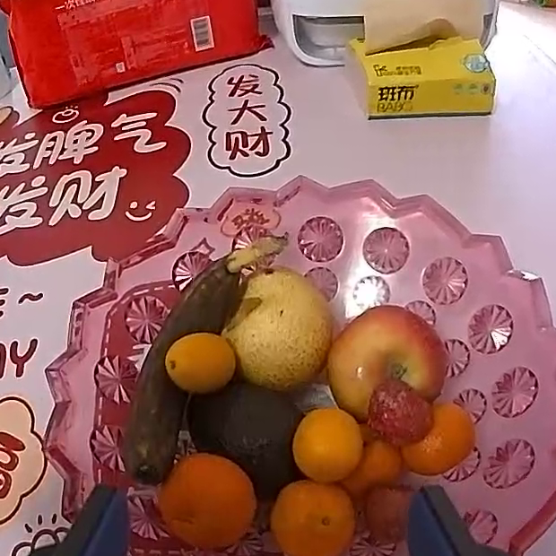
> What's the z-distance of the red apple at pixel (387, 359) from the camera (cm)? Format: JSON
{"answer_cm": 27.4}
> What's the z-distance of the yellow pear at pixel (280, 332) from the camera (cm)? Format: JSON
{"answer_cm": 28.2}
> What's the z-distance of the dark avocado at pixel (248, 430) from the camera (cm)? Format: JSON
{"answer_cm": 26.6}
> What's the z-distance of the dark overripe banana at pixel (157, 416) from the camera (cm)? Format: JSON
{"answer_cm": 26.2}
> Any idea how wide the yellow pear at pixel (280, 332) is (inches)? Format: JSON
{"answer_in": 2.1}
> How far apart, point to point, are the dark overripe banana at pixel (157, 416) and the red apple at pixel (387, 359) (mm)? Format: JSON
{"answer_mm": 118}
